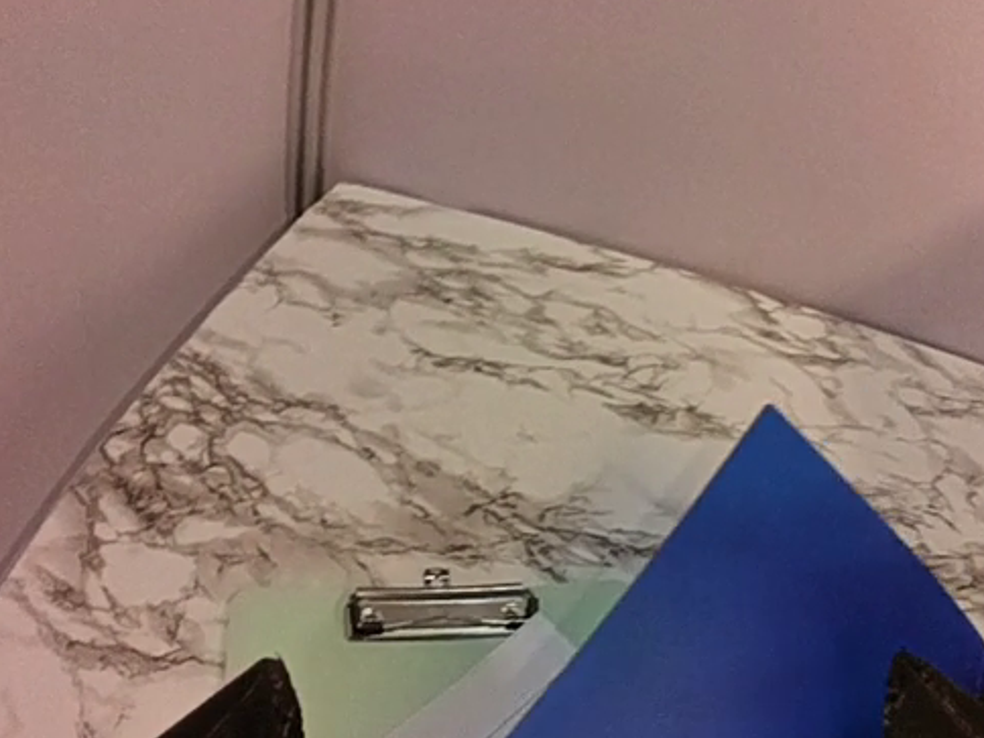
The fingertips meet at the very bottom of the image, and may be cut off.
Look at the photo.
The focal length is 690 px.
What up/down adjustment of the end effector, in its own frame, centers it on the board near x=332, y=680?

The TCP, moving up or down in gripper coordinates to center on the board near x=332, y=680, needs to go 17.7 centimetres down.

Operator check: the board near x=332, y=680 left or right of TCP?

To center on the board near x=332, y=680, the arm must translate left.

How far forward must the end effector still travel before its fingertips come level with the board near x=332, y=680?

The forward offset of the board near x=332, y=680 from the gripper's fingertips along the approach axis is 13.7 centimetres.

